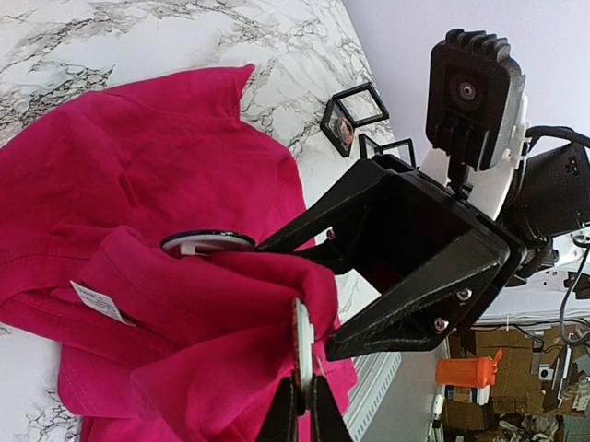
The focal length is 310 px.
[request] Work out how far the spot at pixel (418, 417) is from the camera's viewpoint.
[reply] around 0.62 m
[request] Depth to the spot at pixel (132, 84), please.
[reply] around 0.21 m
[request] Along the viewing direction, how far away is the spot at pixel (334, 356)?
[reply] around 0.10 m
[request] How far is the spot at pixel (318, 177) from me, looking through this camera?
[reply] around 0.41 m
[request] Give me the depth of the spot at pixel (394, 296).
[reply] around 0.11 m
